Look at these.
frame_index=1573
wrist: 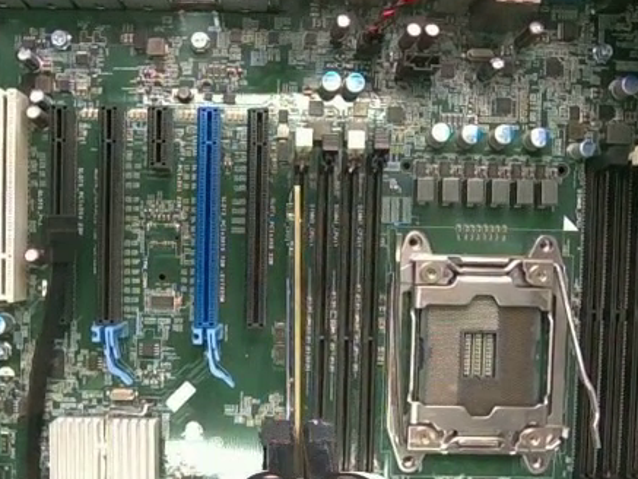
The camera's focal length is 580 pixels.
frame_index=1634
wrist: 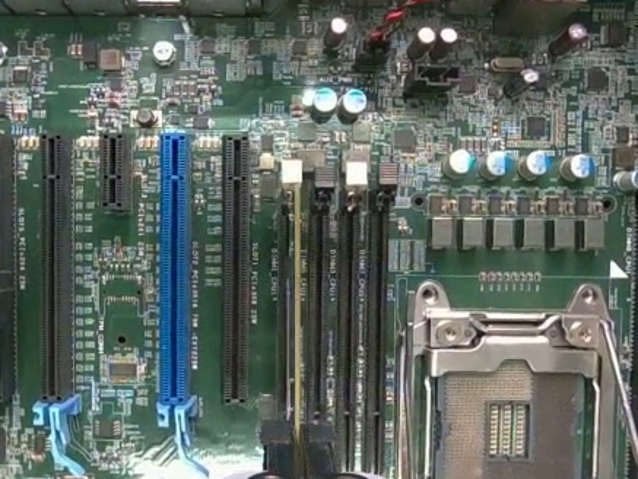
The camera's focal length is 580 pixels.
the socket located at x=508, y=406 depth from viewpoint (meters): 0.20
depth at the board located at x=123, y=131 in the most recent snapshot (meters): 0.19
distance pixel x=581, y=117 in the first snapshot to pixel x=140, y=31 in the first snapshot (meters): 0.19
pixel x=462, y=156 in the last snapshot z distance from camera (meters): 0.20
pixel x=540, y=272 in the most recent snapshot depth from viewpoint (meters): 0.21
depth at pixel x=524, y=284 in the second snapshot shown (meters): 0.21
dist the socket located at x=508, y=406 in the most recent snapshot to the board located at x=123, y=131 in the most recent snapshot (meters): 0.16
